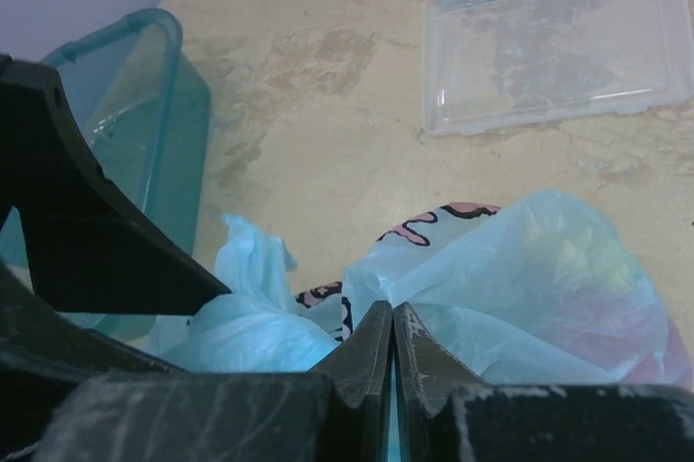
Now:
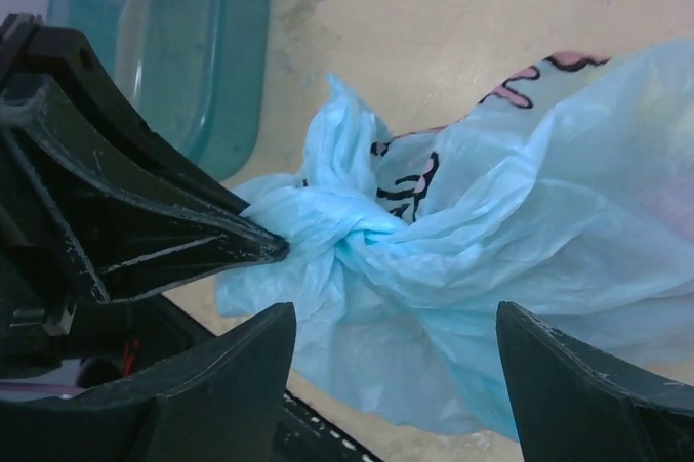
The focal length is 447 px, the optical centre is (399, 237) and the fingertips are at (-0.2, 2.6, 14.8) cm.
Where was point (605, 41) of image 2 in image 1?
[501, 185]
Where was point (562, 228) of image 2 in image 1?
[476, 355]
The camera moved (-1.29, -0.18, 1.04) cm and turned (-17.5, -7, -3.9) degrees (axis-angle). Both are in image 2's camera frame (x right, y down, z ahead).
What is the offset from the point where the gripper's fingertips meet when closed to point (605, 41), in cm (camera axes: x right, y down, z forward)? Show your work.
Match in image 1: (501, 185)
Lens distortion: small, but the shift is too small to rely on once the turn is undone
Estimated depth ~ 29.2 cm
Right of the camera ~ 13.6 cm
Down from the camera ~ -13.0 cm
Offset = (right, down, depth) - fingertips = (13.6, -13.0, 29.2) - (-0.2, 2.6, 14.8) = (13.8, -15.6, 14.4) cm
Between the fingers? no
